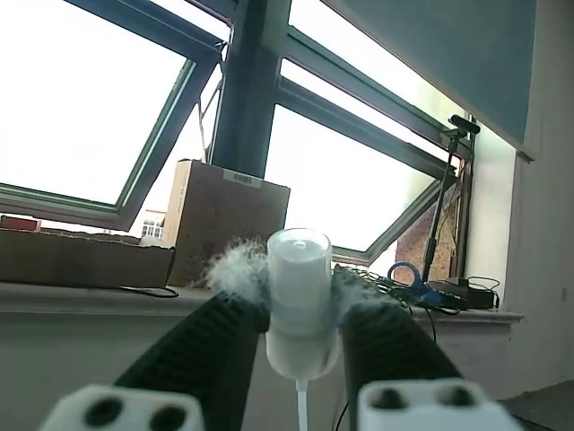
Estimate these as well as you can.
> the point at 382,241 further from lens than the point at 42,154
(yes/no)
Yes.
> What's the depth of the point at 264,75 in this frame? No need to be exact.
747mm.
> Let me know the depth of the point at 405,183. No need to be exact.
1198mm.
